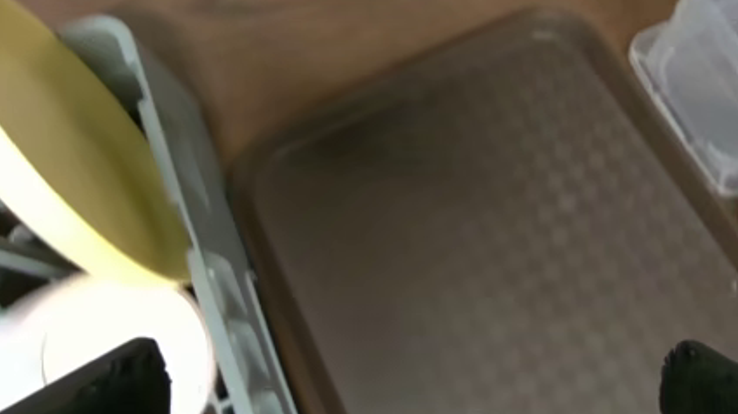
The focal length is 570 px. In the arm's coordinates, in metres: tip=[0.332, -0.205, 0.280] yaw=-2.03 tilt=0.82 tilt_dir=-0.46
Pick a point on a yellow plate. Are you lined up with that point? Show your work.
Yellow plate: pixel (49, 140)
Spot straight below the gripper: (404, 385)
Error right in the picture ≈ -0.154 m
Error up in the picture ≈ 0.097 m
Picture right, in the arm's axes = (cos(yaw), sin(yaw)) = (cos(-2.03), sin(-2.03)) = (-0.443, -0.896)
Picture up, in the arm's axes = (-sin(yaw), cos(yaw)) = (0.896, -0.443)
Move = error right · picture right + error up · picture up = -0.154 · (-0.443, -0.896) + 0.097 · (0.896, -0.443) = (0.155, 0.095) m
Target = tip + move = (0.332, -0.205) + (0.155, 0.095) = (0.487, -0.110) m
Distance to move = √(0.155² + 0.095²) = 0.182 m
Lined up (within 0.02 m)? 0.182 ≥ 0.02, so no
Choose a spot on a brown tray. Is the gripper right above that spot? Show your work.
Brown tray: pixel (498, 247)
Spot straight below the gripper: (404, 385)
Error right in the picture ≈ 0.064 m
Error up in the picture ≈ 0.090 m
Picture right, in the arm's axes = (cos(yaw), sin(yaw)) = (cos(-2.03), sin(-2.03)) = (-0.443, -0.896)
Picture up, in the arm's axes = (-sin(yaw), cos(yaw)) = (0.896, -0.443)
Move = error right · picture right + error up · picture up = 0.064 · (-0.443, -0.896) + 0.090 · (0.896, -0.443) = (0.052, -0.097) m
Target = tip + move = (0.332, -0.205) + (0.052, -0.097) = (0.384, -0.302) m
Distance to move = √(0.052² + (-0.097)²) = 0.110 m
Lined up (within 0.02 m)? 0.110 ≥ 0.02, so no
